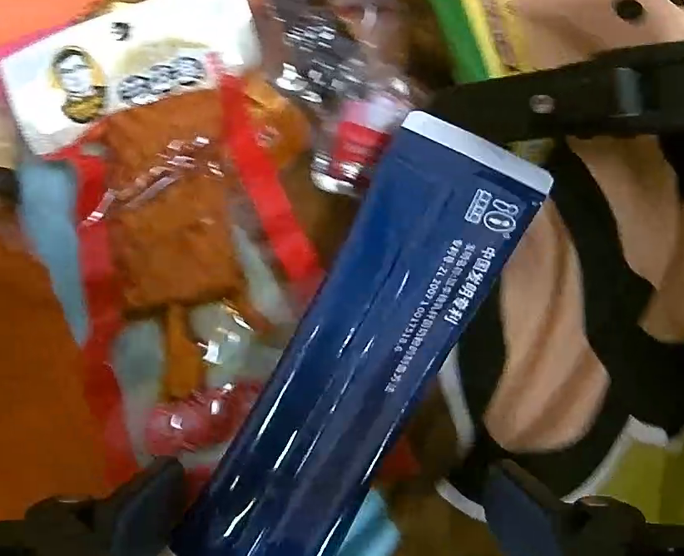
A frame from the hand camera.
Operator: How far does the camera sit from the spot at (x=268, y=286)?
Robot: 0.176 m
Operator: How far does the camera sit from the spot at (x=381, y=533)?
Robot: 0.159 m
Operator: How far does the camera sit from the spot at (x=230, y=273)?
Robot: 0.172 m
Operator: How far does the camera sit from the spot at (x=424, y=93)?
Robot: 0.191 m
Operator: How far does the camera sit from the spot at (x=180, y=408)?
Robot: 0.160 m
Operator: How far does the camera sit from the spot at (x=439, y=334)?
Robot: 0.143 m
